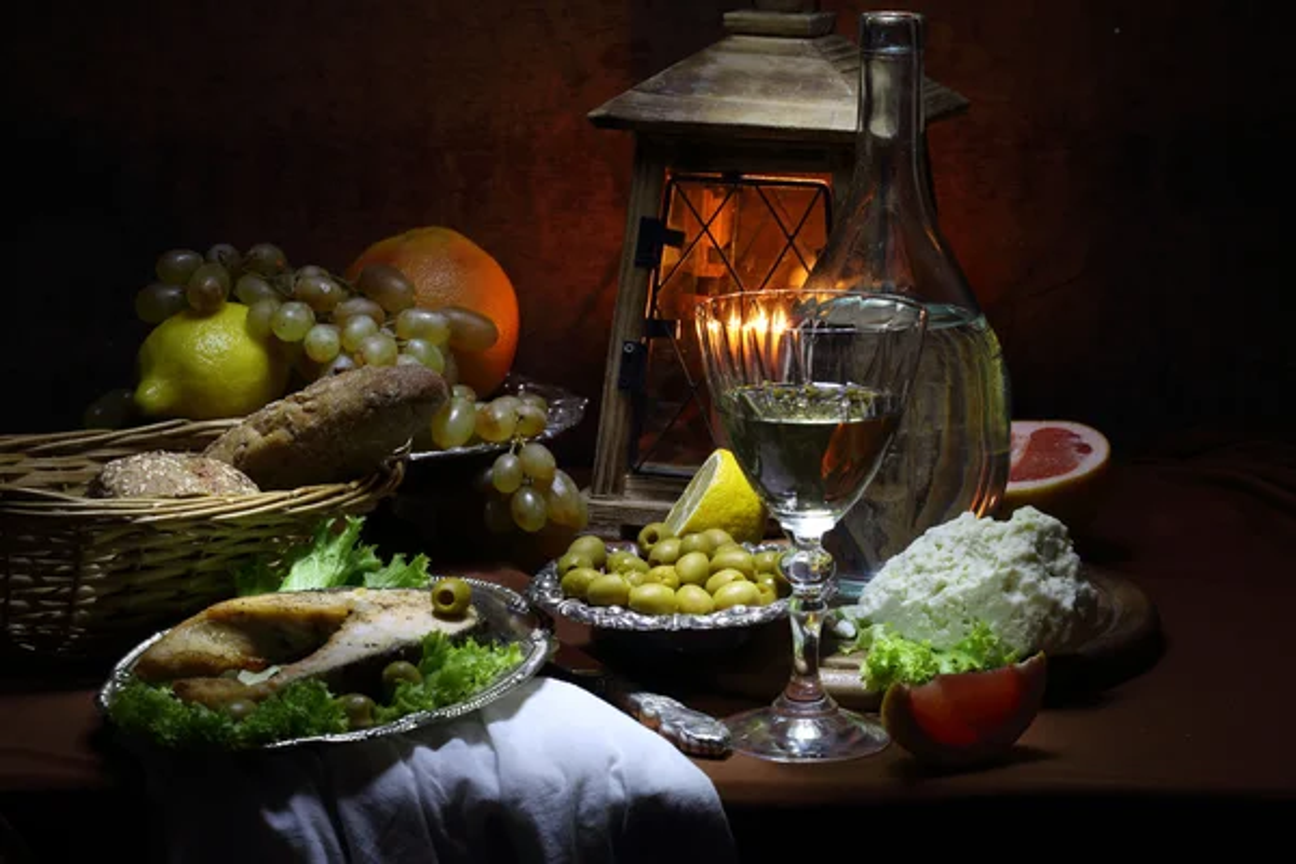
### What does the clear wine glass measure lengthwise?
7.3 in

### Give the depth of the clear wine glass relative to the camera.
40.8 in

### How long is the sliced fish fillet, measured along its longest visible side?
5.3 in

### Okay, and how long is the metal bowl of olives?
4.2 in

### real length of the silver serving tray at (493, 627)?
7.3 in

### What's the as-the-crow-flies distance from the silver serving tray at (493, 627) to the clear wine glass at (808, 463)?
6.2 in

